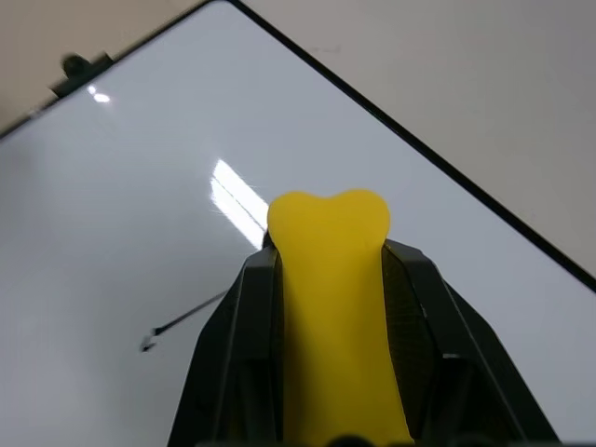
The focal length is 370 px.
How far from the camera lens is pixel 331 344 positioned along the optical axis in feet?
0.28

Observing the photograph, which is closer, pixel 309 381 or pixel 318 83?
pixel 309 381

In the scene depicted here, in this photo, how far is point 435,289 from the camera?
2.79 inches

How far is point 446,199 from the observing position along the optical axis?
0.502ft

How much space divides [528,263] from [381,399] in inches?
3.82

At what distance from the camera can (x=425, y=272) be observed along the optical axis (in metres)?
0.07

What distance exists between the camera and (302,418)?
0.08 metres

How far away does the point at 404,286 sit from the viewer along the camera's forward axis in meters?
0.07

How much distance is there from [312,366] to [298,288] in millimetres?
19

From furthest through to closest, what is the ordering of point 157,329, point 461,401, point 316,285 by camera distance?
point 157,329 → point 316,285 → point 461,401

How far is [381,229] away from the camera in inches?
3.94

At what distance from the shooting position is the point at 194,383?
0.06 metres

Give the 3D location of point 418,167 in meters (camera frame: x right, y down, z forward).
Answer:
(0.055, -0.025, 0.161)

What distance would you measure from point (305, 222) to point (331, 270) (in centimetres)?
1.6

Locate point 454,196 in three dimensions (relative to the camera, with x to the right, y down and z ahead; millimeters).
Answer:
(68, -11, 154)

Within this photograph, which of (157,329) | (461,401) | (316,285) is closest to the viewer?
(461,401)

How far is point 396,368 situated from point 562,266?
0.12 meters

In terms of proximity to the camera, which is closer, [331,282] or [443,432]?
[443,432]

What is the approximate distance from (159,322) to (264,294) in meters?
0.09

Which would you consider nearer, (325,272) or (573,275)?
(325,272)

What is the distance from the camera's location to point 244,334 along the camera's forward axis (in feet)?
0.21

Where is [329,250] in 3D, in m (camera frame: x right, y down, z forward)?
(0.009, 0.007, 0.096)
